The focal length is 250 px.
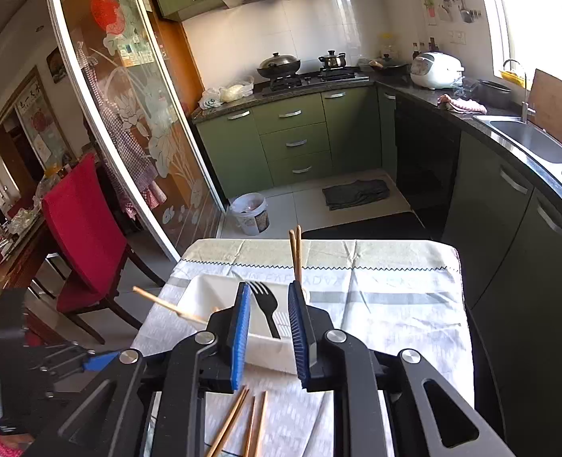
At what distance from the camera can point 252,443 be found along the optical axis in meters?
0.241

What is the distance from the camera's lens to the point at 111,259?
1.059m

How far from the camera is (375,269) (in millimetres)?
420

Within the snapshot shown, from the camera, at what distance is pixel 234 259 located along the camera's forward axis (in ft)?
1.715

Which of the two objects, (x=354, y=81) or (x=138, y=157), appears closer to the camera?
(x=138, y=157)

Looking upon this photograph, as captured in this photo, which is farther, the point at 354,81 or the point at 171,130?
the point at 354,81

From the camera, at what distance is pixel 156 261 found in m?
1.717

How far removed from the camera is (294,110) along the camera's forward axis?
1.509 m

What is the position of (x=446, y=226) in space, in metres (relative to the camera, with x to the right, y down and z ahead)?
(0.818, -0.010, 1.019)

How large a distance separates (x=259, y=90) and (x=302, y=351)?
1915 millimetres

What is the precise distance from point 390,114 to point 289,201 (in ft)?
3.242

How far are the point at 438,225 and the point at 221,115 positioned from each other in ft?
4.865

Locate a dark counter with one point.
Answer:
(468,119)

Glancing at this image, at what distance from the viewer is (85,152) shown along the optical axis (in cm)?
201.0

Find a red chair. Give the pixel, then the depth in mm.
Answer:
[84,232], 844 mm

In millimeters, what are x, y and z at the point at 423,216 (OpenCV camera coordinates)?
(840, -74, 1277)

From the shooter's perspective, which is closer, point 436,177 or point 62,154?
point 436,177

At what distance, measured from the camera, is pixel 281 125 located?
1.579 meters

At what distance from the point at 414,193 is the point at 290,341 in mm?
1427
